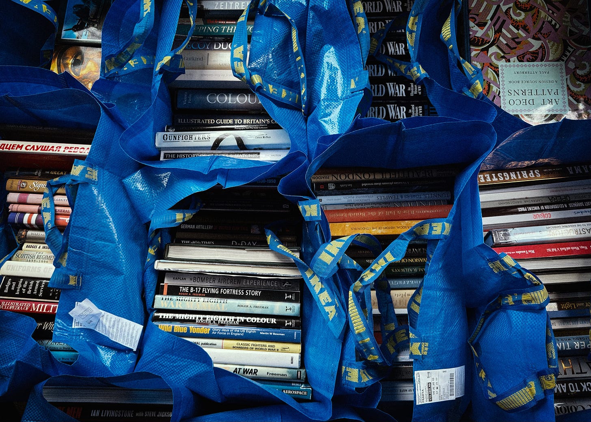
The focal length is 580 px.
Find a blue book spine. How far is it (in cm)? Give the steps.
Position in the image: (231, 332)
Endpoints: (154, 323), (300, 336)
Size in pixels = sqrt((300 - 154)^2 + (336 - 323)^2) = 147 px
Actual size: about 27.6 cm
Depth = focal length * actual size / size in pixels = 580 * 27.6 / 147 = 108.9 cm
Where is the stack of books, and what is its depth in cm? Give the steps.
Position in the image: (386, 222)
Endpoints: (380, 169), (409, 418)
Size in pixels = sqrt((409 - 380)^2 + (418 - 169)^2) = 251 px
Actual size: about 49.4 cm
Depth = focal length * actual size / size in pixels = 580 * 49.4 / 251 = 114.2 cm
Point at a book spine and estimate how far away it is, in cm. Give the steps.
Position in the image: (229, 319)
Endpoints: (152, 317), (300, 323)
Size in pixels = sqrt((300 - 152)^2 + (323 - 317)^2) = 148 px
Actual size: about 28.2 cm
Depth = focal length * actual size / size in pixels = 580 * 28.2 / 148 = 110.5 cm
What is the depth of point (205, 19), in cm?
122.2
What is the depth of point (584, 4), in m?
1.247
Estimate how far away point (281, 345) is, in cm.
108.2
